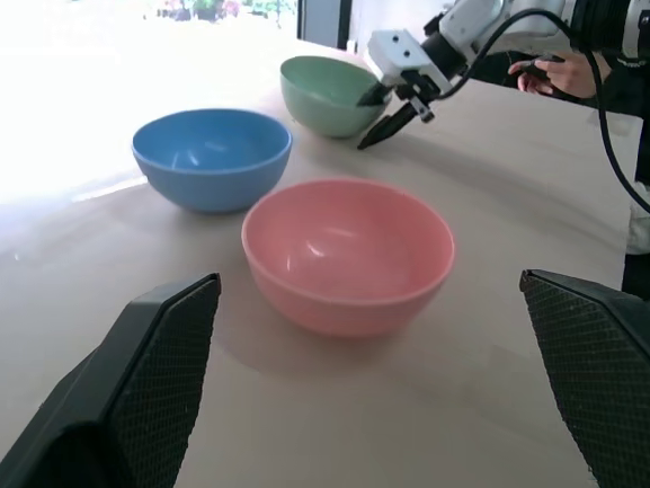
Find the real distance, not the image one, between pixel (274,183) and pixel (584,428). 31.0 centimeters
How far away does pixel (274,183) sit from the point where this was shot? 36.3 centimeters
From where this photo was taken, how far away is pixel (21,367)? 24.6 centimeters
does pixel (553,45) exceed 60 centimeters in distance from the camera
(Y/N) N
